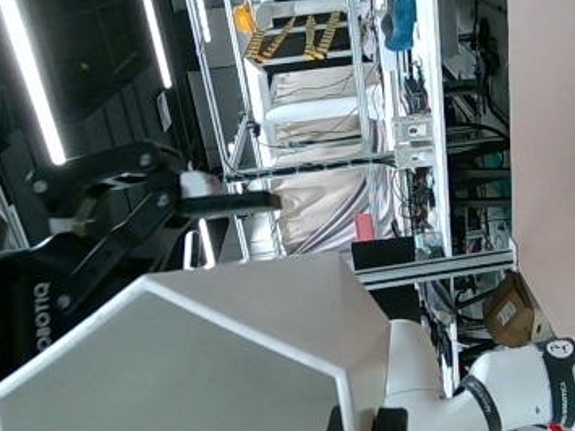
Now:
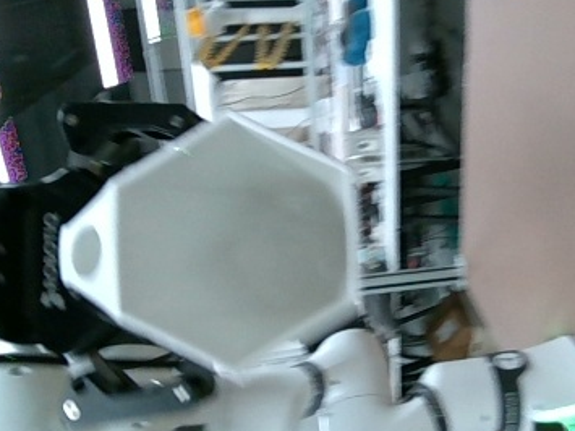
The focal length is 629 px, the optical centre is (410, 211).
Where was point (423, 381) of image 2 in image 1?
[473, 373]
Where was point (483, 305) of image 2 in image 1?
[536, 290]
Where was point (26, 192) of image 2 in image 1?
moved
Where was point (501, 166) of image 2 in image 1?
[547, 144]
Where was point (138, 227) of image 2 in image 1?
moved
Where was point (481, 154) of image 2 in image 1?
[528, 134]
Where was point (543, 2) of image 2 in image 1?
out of view
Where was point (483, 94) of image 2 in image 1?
[526, 71]
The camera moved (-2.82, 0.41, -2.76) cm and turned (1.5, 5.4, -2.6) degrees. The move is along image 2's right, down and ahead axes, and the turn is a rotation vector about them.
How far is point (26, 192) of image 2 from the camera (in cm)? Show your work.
In image 1: it moved, so can't triangulate
Depth ≈ 25.8 cm
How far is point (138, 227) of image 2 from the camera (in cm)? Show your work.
In image 1: it moved, so can't triangulate
Depth ≈ 17.1 cm
